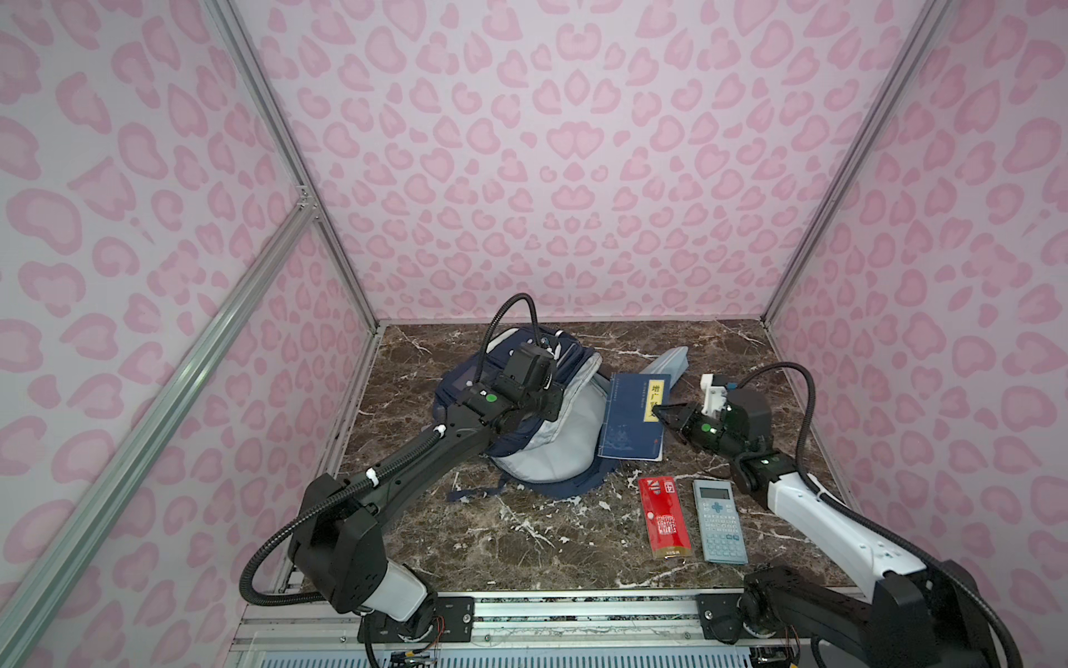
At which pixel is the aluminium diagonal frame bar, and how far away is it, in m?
(159, 410), 0.577 m
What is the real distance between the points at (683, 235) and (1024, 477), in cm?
75.1
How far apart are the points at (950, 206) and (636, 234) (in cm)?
58.3
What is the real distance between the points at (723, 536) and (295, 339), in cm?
99.9
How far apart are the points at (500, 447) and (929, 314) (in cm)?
86.2
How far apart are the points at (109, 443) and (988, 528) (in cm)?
128.6
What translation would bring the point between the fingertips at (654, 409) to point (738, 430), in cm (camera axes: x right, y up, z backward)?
9.0, -1.1, 17.6
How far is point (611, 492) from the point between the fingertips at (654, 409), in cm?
21.4
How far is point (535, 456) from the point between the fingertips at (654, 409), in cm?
28.4
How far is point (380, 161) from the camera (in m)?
0.917
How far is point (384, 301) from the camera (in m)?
1.211
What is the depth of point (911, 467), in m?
0.806
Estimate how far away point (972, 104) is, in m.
0.673
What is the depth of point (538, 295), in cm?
120.4
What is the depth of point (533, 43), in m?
0.765
